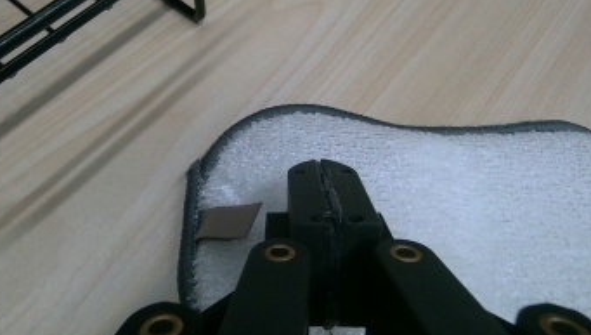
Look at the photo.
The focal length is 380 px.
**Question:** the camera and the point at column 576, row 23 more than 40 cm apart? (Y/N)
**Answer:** N.

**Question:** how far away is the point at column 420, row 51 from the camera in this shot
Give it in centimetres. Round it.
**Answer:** 17

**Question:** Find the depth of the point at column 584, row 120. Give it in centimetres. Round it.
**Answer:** 16

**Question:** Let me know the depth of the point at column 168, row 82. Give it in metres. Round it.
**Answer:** 0.15

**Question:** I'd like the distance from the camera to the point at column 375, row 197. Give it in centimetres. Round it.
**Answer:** 12

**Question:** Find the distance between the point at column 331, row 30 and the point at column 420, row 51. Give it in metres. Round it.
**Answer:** 0.04

